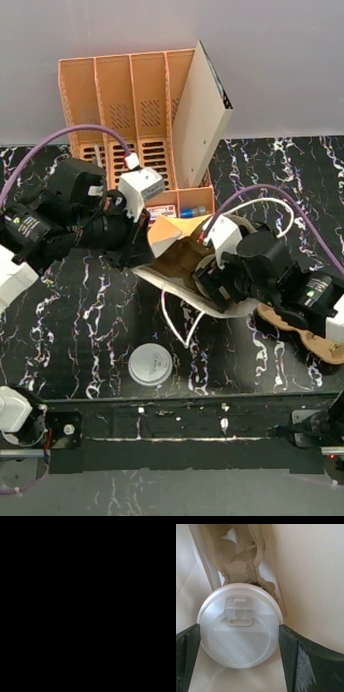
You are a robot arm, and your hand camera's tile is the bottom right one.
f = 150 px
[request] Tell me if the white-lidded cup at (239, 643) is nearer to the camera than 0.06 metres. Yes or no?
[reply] no
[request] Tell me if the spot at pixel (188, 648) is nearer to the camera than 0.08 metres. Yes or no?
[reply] no
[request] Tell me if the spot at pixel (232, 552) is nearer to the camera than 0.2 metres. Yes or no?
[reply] yes
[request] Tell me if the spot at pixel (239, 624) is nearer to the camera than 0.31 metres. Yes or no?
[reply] yes
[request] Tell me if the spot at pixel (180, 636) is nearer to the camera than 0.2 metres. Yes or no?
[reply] yes
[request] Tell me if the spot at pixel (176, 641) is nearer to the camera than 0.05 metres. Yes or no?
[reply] no
